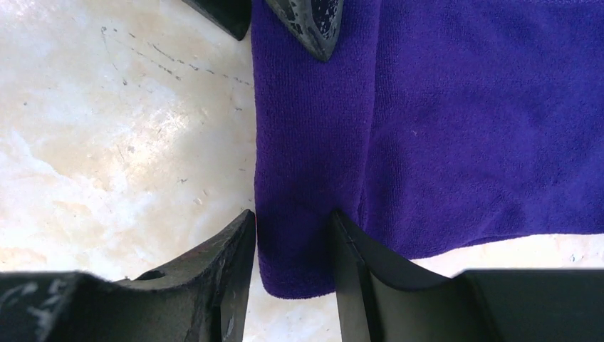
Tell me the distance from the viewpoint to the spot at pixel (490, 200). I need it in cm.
Roughly 17.2 cm from the viewpoint.
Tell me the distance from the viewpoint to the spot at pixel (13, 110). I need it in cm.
Roughly 12.2 cm from the viewpoint.
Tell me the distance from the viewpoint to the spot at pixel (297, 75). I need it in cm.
Roughly 12.4 cm from the viewpoint.
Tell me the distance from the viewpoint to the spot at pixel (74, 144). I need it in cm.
Roughly 12.9 cm from the viewpoint.
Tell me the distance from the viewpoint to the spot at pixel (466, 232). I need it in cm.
Roughly 17.1 cm from the viewpoint.
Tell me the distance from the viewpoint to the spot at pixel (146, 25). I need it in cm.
Roughly 12.6 cm from the viewpoint.
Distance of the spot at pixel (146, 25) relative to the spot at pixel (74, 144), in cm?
It's about 5.9 cm.
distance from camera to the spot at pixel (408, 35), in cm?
I'd estimate 14.3 cm.
